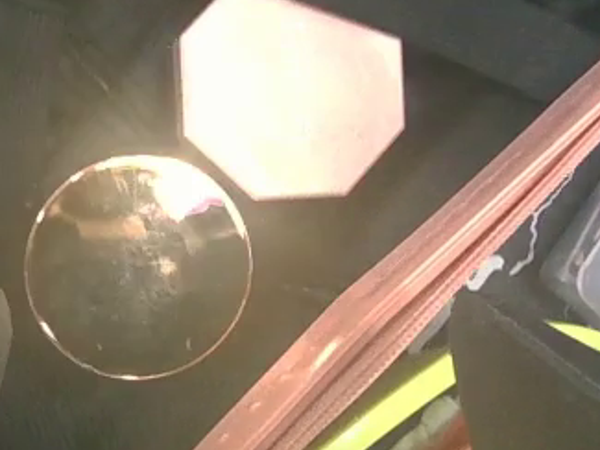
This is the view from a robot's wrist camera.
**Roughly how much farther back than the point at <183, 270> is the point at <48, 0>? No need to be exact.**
4 cm

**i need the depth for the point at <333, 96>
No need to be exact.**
22 cm

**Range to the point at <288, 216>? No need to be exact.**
22 cm

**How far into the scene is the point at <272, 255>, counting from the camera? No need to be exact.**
22 cm

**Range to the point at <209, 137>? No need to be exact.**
22 cm

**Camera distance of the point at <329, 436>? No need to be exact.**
21 cm

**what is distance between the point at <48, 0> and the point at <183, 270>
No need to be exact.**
10 cm

